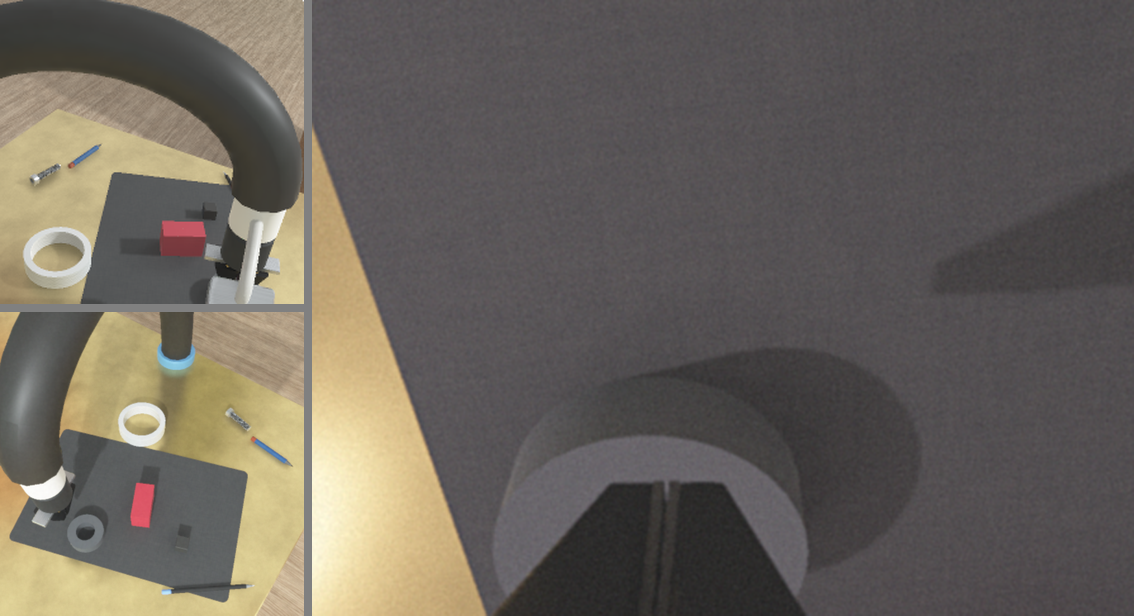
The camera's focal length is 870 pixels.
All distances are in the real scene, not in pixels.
[request] The spot at pixel [1062, 249] to the spot at pixel [968, 458], how far? No need to be exact.
[reply] Between the spot at pixel [1062, 249] and the spot at pixel [968, 458], the distance is 5 cm.
[request] Need to know the nearer one: the spot at pixel [1062, 249] or the spot at pixel [328, 531].
[reply] Between the spot at pixel [328, 531] and the spot at pixel [1062, 249], the nearer to the camera turns out to be the spot at pixel [1062, 249].
[request] Report the depth value at the spot at pixel [737, 85]. No need to be exact.
[reply] Seen from the camera, the spot at pixel [737, 85] lies at a depth of 15 cm.
[request] Depth to the spot at pixel [968, 458], please. No need to be exact.
[reply] The estimated depth of the spot at pixel [968, 458] from the camera is 18 cm.
[request] how far is the spot at pixel [348, 169] from the spot at pixel [737, 85] in real life
No need to be exact.
[reply] In the real scene, the spot at pixel [737, 85] and the spot at pixel [348, 169] are separated by 7 cm, point to point.
[request] Distance of the spot at pixel [1031, 370] from the lens? No need to be exact.
[reply] The spot at pixel [1031, 370] lies at roughly 17 cm from the camera.
